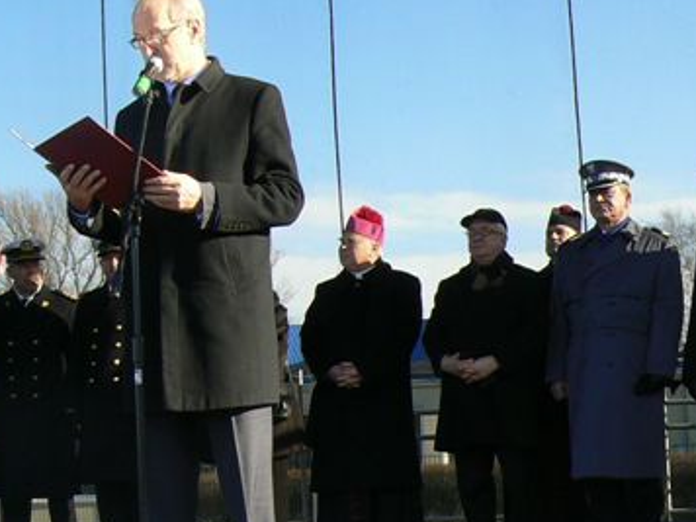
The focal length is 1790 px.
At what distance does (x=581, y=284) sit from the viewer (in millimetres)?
7373

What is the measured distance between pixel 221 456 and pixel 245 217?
0.66m

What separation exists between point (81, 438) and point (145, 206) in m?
4.02

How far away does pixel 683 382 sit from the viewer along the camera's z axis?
7.28m

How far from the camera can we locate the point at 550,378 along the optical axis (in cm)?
753

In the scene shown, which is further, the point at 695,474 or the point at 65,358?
the point at 695,474

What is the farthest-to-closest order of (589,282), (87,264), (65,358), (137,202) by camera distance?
(87,264)
(65,358)
(589,282)
(137,202)

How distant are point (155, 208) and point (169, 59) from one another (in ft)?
1.27

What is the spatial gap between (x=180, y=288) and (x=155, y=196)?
0.38 m

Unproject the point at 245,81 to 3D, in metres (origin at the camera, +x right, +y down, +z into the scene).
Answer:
(-0.27, -0.48, 4.73)

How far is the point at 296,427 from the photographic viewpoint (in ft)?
26.2

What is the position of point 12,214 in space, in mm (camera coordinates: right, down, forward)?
(-3629, -508, 19336)

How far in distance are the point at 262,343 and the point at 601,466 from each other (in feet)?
9.43

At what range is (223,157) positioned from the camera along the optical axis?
15.2ft

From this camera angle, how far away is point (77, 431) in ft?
28.6

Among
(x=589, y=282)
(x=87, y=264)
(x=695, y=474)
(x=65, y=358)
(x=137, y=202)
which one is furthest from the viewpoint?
(x=87, y=264)

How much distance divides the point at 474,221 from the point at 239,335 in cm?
322

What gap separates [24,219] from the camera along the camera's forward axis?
20336mm

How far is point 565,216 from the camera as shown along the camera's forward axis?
8235 millimetres

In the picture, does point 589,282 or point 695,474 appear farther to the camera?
point 695,474

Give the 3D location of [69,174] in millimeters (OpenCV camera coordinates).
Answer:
(-692, -214, 4436)

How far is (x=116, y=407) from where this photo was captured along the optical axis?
8333 millimetres
